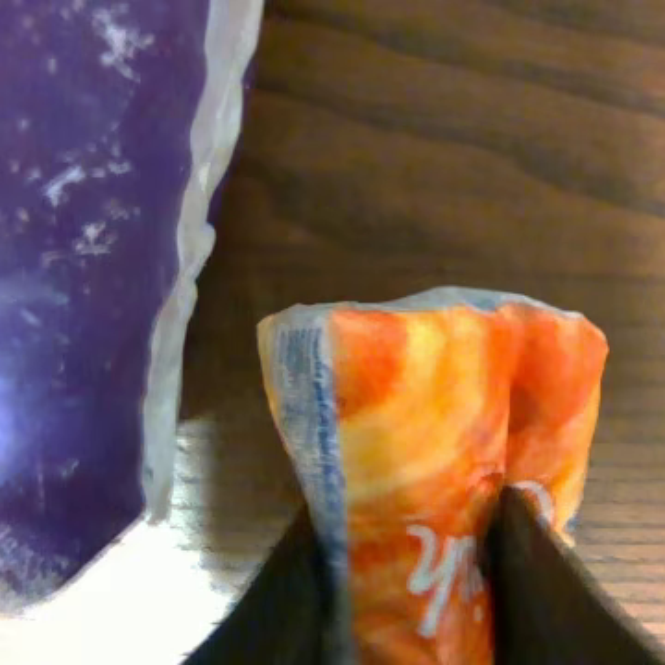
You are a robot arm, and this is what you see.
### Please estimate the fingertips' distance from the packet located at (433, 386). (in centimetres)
Estimated at 3.5 cm.

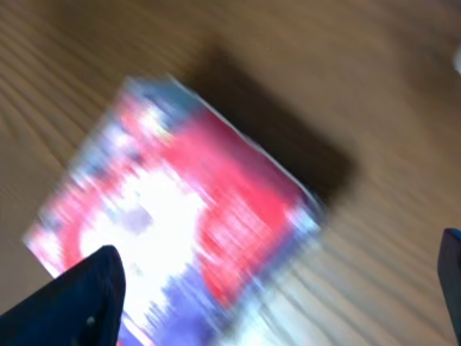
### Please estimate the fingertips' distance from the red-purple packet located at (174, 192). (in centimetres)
Estimated at 11.0 cm.

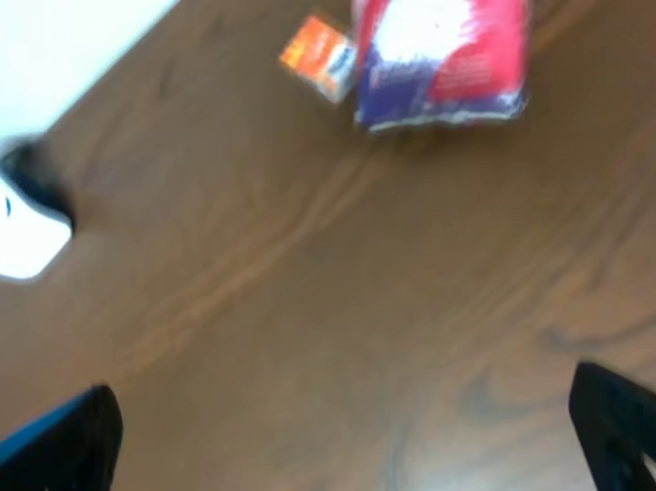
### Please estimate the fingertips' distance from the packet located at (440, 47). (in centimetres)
Estimated at 30.0 cm.

